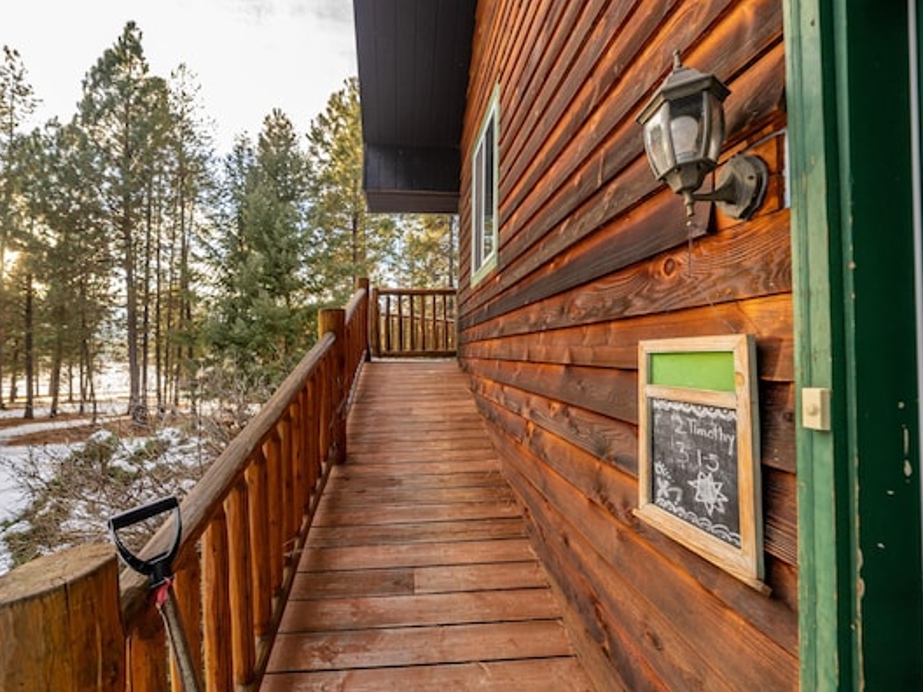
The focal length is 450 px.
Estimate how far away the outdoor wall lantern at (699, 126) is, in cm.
92.0
